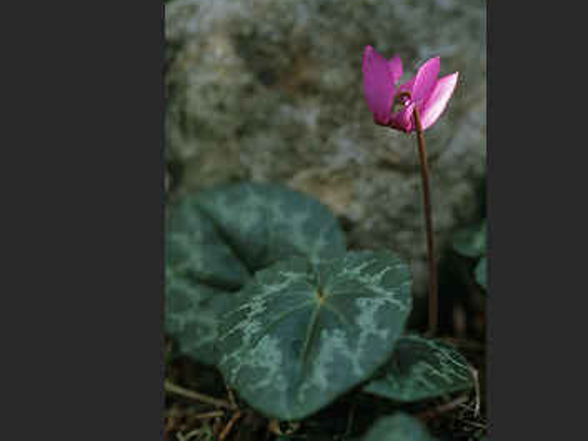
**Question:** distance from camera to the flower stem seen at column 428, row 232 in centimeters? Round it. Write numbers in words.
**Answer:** twenty-seven centimetres

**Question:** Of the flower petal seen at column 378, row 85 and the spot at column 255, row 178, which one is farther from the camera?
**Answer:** the spot at column 255, row 178

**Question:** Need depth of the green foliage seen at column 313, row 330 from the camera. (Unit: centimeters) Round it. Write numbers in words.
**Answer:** twenty-four centimetres

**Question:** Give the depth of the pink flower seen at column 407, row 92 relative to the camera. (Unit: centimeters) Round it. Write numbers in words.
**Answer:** twenty-five centimetres

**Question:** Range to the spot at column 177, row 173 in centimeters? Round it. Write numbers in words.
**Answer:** thirty-four centimetres

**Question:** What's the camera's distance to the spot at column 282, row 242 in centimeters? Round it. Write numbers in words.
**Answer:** thirty-two centimetres

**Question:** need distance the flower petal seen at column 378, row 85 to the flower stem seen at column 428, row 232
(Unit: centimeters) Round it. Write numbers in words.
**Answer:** five centimetres

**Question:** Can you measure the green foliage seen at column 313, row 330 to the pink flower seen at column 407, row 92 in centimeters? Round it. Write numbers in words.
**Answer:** eight centimetres

